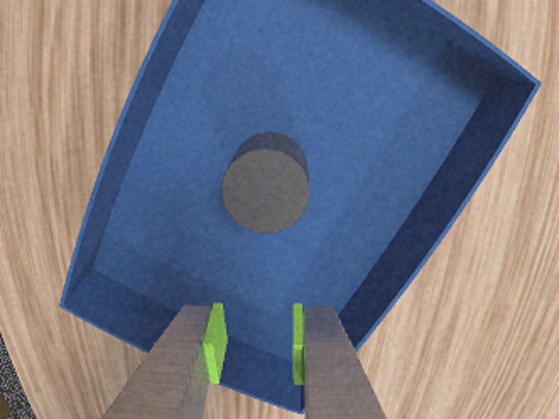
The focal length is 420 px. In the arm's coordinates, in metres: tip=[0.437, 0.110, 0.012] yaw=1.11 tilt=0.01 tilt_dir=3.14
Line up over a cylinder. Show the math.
Cylinder: at (267, 183)
Where the gripper would land: (275, 191)
Gap right in the image ~ -0.003 m
Gap up in the image ~ 0.003 m
Image right, in the arm's axes = (cos(yaw), sin(yaw)) = (cos(1.11), sin(1.11)) = (0.445, 0.896)
Image up, in the arm's axes = (-sin(yaw), cos(yaw)) = (-0.896, 0.445)
Move = gap right * image right + gap up * image up = -0.003 * (0.445, 0.896) + 0.003 * (-0.896, 0.445) = (-0.004, -0.001) m
Target = tip + move = (0.437, 0.110) + (-0.004, -0.001) = (0.433, 0.109) m
Length of the move = sqrt((-0.004)**2 + (-0.001)**2) = 0.004 m
Lined up before the move (within 0.02 m)? 0.004 < 0.02, so yes
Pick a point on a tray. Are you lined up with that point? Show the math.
Tray: at (313, 85)
Where the gripper would land: (275, 191)
Gap right in the image ~ 0.016 m
Gap up in the image ~ 0.039 m
Image right, in the arm's axes = (cos(yaw), sin(yaw)) = (cos(1.11), sin(1.11)) = (0.445, 0.896)
Image up, in the arm's axes = (-sin(yaw), cos(yaw)) = (-0.896, 0.445)
Move = gap right * image right + gap up * image up = 0.016 * (0.445, 0.896) + 0.039 * (-0.896, 0.445) = (-0.028, 0.032) m
Target = tip + move = (0.437, 0.110) + (-0.028, 0.032) = (0.409, 0.142) m
Length of the move = sqrt((-0.028)**2 + 0.032**2) = 0.043 m
Lined up (within 0.02 m)? 0.043 >= 0.02, so no
